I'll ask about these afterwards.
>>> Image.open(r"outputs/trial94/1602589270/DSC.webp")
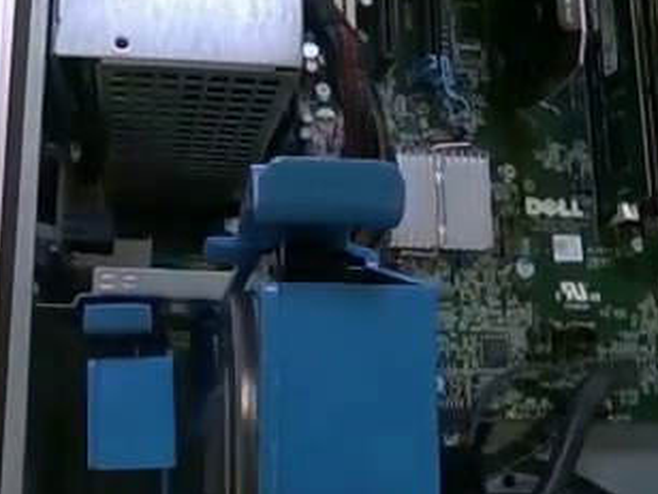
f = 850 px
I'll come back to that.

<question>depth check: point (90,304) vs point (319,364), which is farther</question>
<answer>Point (90,304).</answer>
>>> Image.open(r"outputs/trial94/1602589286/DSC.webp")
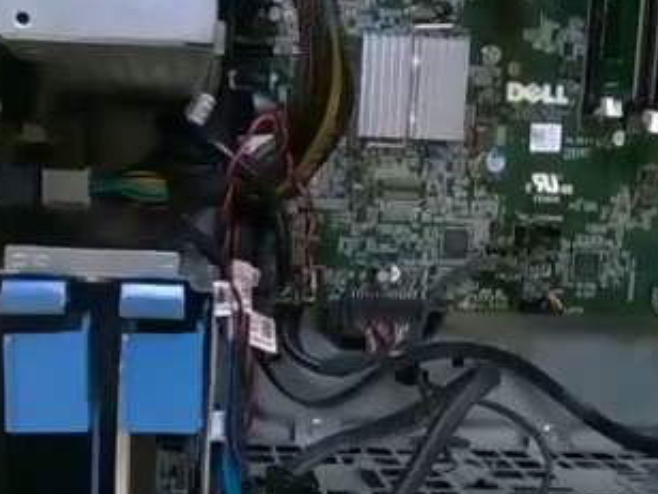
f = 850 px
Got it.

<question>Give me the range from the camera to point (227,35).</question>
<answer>33.5 centimetres.</answer>
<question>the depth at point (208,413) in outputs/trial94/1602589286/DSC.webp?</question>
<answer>22.3 centimetres.</answer>
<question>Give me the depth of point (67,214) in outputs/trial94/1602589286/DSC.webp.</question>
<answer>26.1 centimetres.</answer>
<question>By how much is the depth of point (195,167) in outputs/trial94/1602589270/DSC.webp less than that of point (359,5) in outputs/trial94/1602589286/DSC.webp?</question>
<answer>7.0 centimetres.</answer>
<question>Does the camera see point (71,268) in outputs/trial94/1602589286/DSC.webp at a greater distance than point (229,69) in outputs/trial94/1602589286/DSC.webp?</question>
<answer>Nope.</answer>
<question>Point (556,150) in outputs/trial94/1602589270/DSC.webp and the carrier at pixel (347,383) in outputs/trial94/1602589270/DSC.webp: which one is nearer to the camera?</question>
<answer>The carrier at pixel (347,383) in outputs/trial94/1602589270/DSC.webp.</answer>
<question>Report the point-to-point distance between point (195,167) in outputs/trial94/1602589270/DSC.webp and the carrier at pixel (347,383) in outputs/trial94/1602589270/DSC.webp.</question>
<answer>18.6 centimetres.</answer>
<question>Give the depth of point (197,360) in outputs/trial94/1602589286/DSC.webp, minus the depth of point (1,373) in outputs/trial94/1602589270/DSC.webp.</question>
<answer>3.5 centimetres.</answer>
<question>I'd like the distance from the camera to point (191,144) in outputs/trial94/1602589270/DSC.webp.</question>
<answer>26.2 centimetres.</answer>
